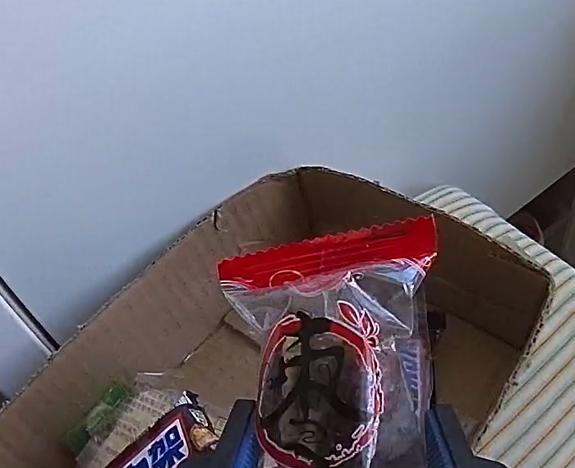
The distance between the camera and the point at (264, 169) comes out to 282 mm.
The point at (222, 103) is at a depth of 246 mm.
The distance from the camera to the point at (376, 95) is 300 mm.
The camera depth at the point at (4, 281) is 220 mm.
